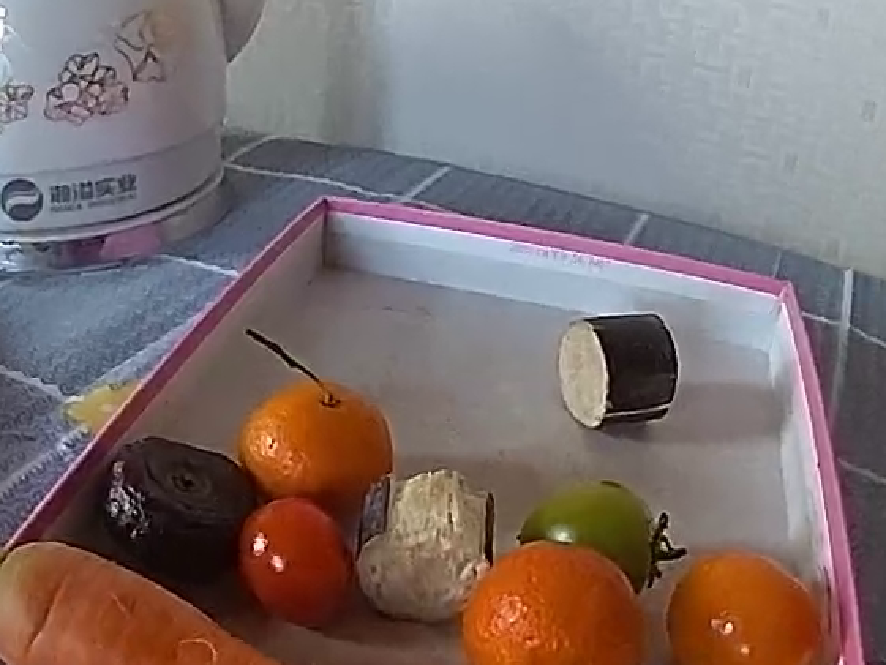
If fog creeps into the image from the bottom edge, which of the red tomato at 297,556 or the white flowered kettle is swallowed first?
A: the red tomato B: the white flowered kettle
A
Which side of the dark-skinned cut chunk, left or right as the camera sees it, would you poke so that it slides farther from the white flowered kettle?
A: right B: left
B
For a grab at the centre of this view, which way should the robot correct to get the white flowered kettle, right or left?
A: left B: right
A
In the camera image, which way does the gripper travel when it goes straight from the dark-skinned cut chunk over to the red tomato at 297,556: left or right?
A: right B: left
B
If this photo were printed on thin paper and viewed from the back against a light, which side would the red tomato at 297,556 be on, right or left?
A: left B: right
B
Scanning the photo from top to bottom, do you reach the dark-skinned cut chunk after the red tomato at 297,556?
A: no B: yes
A
